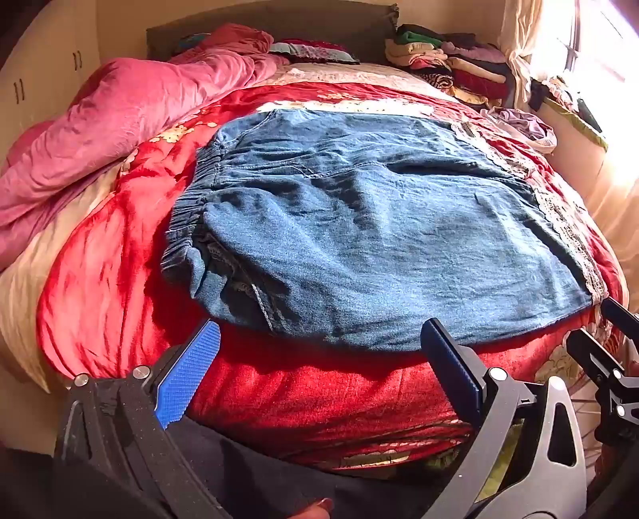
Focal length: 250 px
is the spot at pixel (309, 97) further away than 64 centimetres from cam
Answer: no
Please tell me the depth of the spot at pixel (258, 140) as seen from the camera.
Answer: 25.6 centimetres
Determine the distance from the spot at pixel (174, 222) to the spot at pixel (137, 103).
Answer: 34.8 centimetres
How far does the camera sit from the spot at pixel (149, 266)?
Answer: 17.9 centimetres
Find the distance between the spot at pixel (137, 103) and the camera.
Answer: 29.3 centimetres
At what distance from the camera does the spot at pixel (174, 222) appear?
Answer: 17.9 centimetres
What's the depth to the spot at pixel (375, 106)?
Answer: 43.2 centimetres
